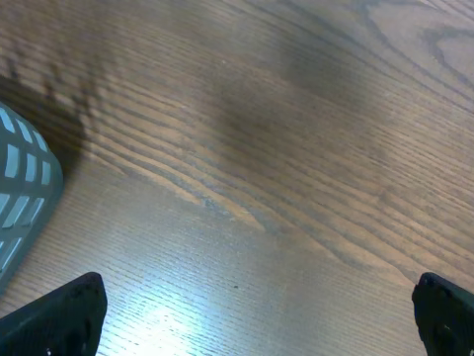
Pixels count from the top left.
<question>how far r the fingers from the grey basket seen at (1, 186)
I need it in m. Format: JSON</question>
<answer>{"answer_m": 0.176}</answer>
